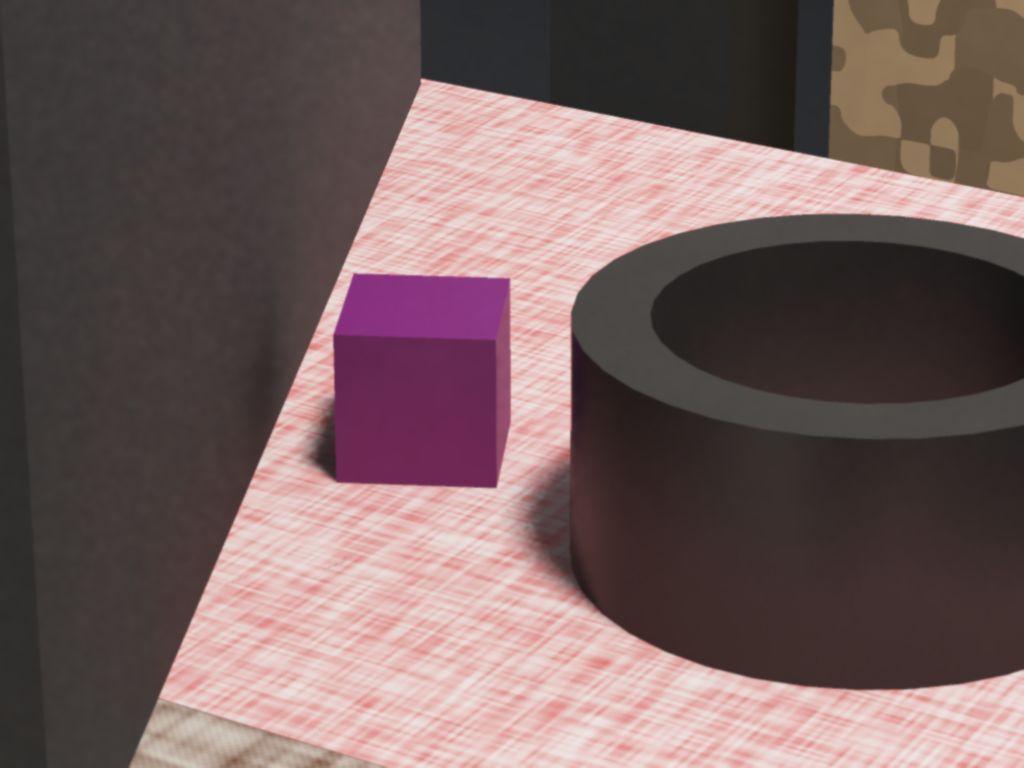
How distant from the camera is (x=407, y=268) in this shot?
0.818 m

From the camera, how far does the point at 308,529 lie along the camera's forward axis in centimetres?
69.8

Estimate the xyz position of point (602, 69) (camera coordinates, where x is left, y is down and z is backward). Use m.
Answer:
(-0.057, -0.199, -2.330)

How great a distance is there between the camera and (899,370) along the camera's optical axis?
0.712 m

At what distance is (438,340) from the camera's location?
0.703 m

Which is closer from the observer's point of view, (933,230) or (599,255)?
(933,230)

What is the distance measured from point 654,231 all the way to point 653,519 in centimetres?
20.2

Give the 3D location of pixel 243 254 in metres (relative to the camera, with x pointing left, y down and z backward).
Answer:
(0.051, -0.025, -0.698)

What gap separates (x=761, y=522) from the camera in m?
0.631

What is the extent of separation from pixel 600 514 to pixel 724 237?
7.3cm

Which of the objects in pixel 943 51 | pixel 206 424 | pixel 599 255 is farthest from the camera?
pixel 943 51

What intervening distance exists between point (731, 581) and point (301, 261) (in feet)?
0.529

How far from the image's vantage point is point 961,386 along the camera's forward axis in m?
0.706

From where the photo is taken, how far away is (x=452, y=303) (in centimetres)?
71.8

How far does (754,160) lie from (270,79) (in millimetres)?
193

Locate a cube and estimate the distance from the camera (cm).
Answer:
[422,380], 70.6 cm

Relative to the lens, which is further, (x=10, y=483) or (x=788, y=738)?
(x=788, y=738)

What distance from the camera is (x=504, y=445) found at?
72.9 cm
